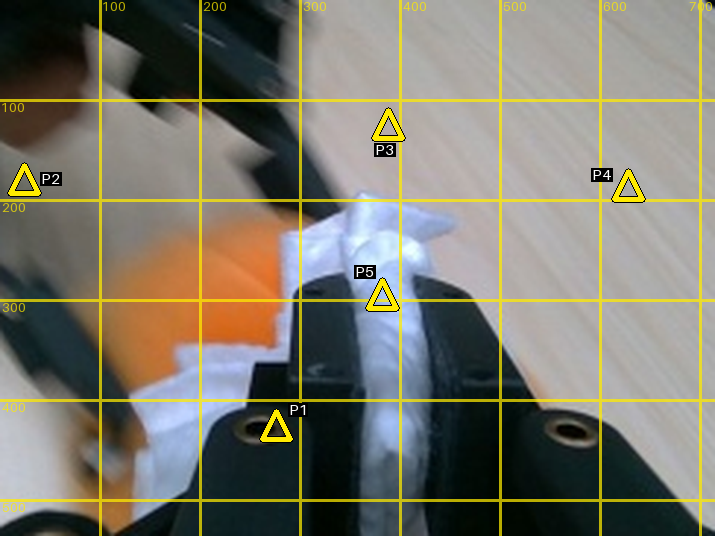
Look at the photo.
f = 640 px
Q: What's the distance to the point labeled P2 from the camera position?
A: 0.261 metres
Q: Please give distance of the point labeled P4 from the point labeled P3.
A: 0.137 metres
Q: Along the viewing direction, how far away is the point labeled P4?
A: 0.359 metres
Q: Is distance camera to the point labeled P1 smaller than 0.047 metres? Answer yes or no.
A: no
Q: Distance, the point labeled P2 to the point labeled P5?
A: 0.221 metres
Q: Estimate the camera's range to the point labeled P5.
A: 0.100 metres
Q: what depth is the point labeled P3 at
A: 0.341 metres
